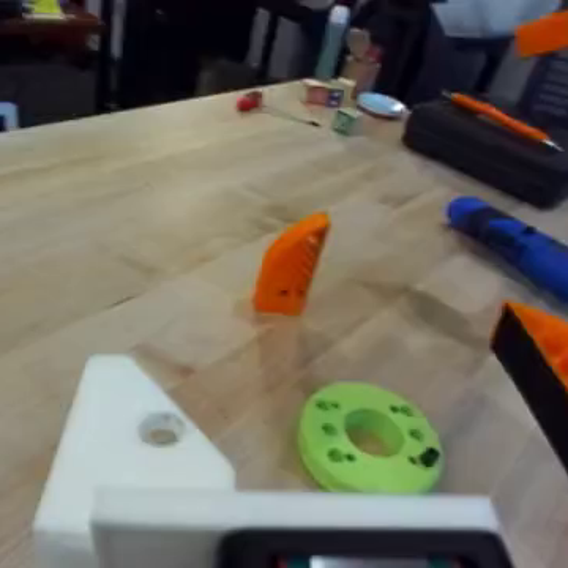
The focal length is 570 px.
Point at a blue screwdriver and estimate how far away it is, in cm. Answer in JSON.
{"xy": [545, 259], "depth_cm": 57.0}
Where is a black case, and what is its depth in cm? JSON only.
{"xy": [496, 145], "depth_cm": 75.5}
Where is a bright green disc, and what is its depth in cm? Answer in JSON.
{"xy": [373, 439], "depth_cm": 37.7}
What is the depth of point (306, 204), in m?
0.645
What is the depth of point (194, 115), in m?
0.800
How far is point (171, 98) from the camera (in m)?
2.615
